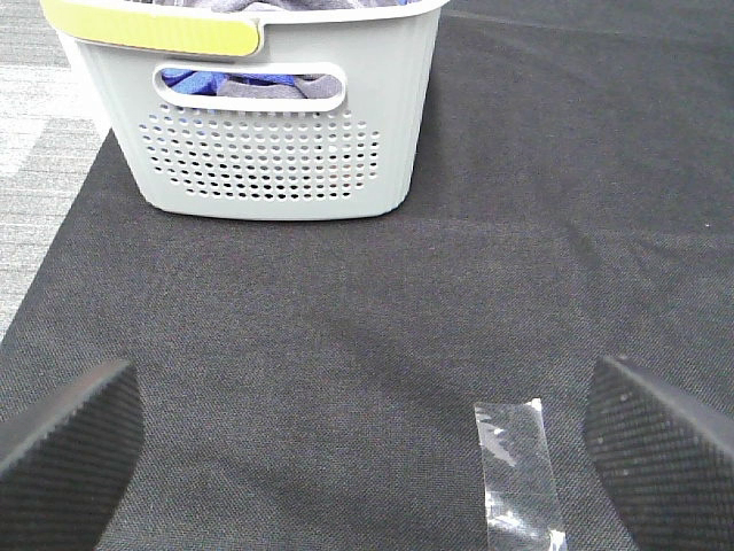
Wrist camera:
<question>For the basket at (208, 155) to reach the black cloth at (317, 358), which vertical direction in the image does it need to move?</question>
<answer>down</answer>
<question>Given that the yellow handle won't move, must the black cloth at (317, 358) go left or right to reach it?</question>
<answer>left</answer>
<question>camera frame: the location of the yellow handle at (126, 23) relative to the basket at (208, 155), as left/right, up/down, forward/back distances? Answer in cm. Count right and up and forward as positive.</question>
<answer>-2.0, 5.8, -9.0</answer>
